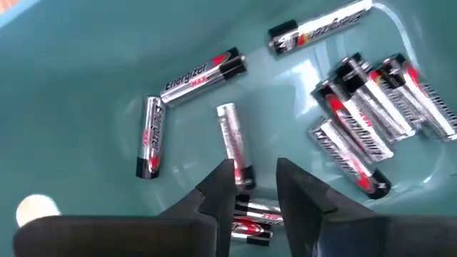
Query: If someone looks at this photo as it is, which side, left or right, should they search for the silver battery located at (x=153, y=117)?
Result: left
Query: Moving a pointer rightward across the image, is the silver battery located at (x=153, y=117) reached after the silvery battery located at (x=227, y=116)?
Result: no
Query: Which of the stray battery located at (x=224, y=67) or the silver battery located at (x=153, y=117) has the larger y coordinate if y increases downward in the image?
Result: the silver battery
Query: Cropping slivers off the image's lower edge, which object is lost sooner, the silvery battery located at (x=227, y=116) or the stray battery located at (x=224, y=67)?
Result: the silvery battery
